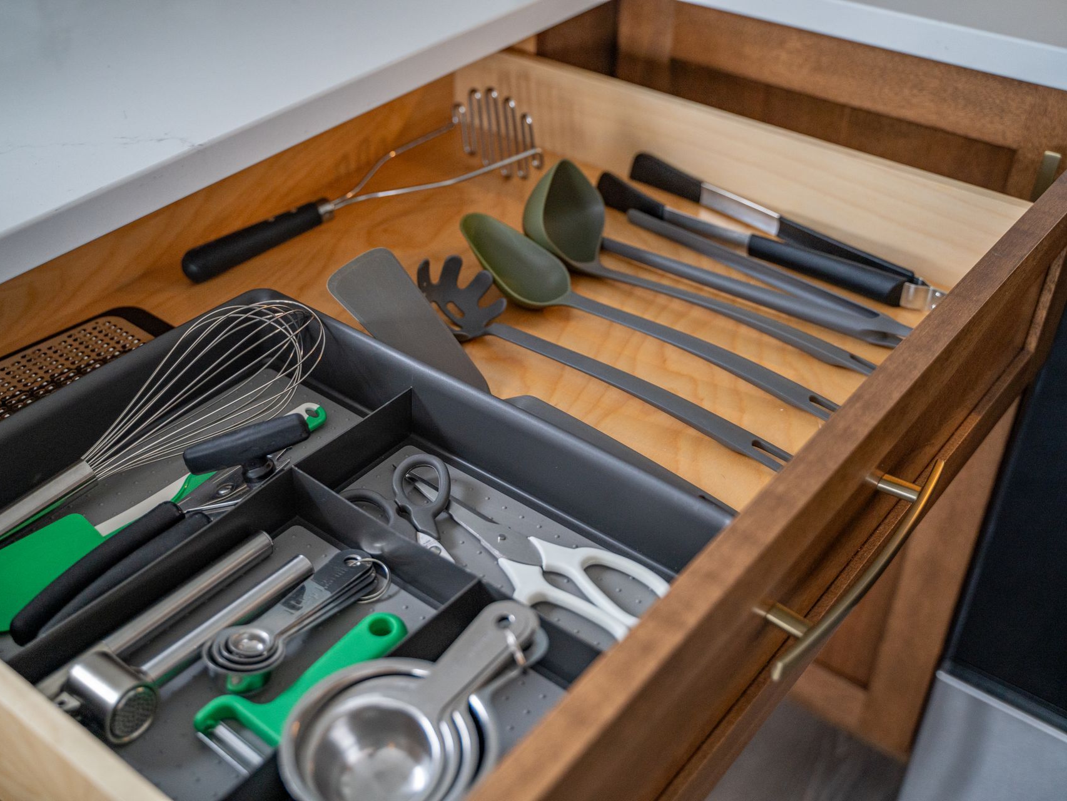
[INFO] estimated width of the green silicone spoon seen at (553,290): 6.5 cm.
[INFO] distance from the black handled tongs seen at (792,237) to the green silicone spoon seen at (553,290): 17.6 cm.
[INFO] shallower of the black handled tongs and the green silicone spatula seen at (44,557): The green silicone spatula.
